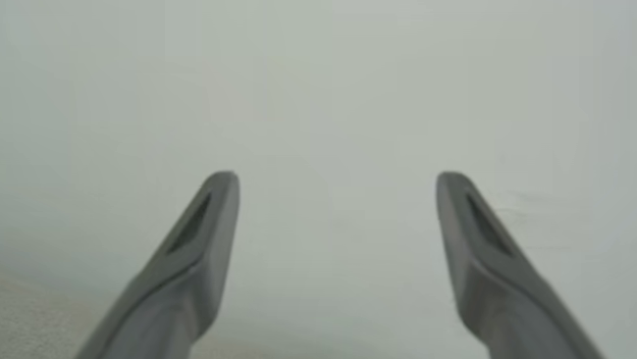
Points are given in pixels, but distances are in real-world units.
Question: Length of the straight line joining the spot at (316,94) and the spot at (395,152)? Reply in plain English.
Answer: Just about 4 in.

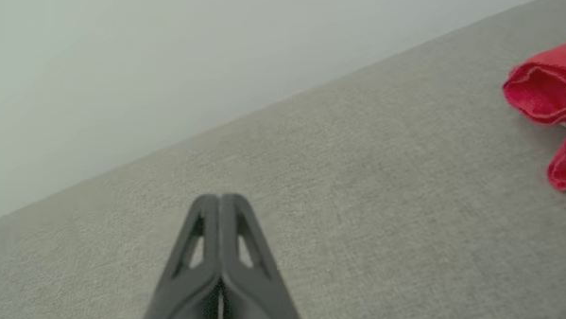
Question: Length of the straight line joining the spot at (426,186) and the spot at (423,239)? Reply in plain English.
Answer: Just about 2 in.

